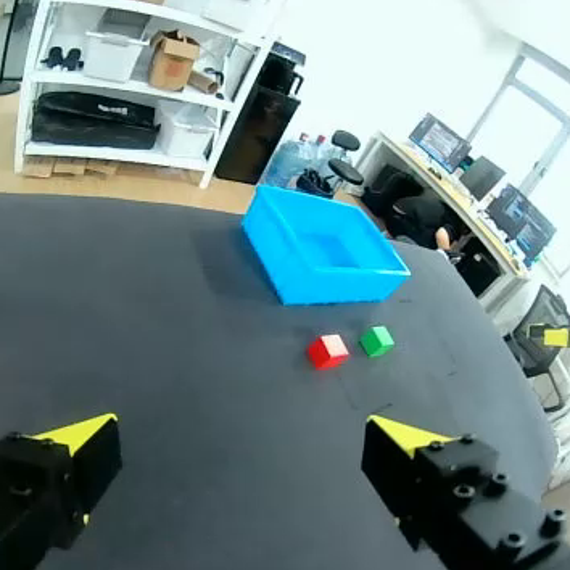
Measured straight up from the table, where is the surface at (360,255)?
0.021 metres
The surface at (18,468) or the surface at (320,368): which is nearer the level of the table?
the surface at (320,368)
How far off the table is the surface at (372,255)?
0.040 metres
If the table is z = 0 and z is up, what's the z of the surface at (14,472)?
0.172 metres
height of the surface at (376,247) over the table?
0.055 metres
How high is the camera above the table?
0.258 metres
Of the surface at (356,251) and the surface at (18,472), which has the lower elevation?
the surface at (356,251)
